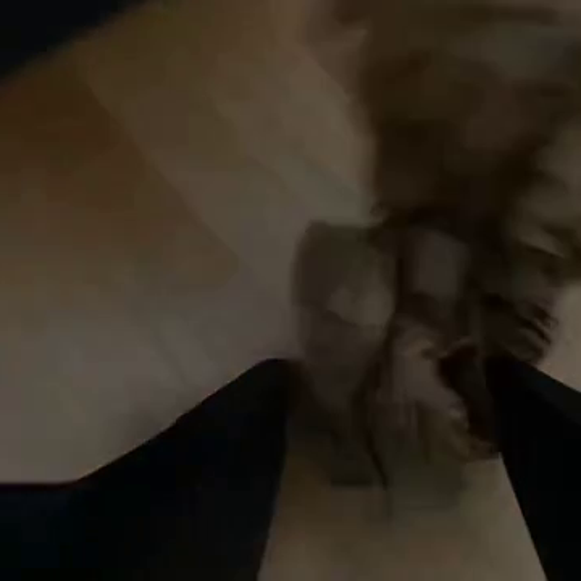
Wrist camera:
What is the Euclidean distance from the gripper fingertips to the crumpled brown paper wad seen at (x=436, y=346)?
~16 mm.
